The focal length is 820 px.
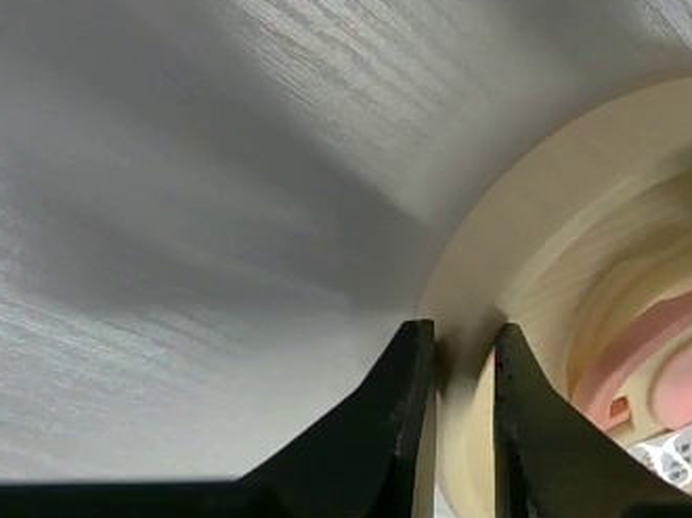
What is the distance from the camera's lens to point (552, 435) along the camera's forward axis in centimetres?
9.1

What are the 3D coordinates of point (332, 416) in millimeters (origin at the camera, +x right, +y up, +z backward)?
(-1, -19, -101)

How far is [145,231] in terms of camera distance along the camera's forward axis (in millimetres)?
128

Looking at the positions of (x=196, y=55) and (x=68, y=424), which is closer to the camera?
(x=196, y=55)

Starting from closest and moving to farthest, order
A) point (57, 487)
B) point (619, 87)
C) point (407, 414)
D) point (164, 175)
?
1. point (57, 487)
2. point (407, 414)
3. point (164, 175)
4. point (619, 87)

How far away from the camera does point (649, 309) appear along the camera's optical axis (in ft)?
0.491

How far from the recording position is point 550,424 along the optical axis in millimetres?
94

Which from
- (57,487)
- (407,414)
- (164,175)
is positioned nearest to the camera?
(57,487)

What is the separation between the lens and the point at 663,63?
145 millimetres

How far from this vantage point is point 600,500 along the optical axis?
0.233ft

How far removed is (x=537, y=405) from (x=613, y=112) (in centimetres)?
6.4

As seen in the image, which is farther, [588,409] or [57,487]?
[588,409]

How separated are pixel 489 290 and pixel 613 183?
1.08 inches

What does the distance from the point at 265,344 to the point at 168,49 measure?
0.185 feet

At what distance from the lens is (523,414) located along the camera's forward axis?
98mm

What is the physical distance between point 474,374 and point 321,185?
0.043m

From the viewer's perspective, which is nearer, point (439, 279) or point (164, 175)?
point (164, 175)

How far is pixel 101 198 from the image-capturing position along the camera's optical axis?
0.123 meters

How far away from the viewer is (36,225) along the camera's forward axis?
0.122 meters

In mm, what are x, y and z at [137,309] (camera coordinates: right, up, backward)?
(-33, -8, -135)

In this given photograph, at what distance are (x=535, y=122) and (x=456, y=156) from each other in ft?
0.053

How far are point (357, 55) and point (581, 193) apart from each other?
1.71 inches

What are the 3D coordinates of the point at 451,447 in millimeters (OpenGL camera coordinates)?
(20, -34, -149)
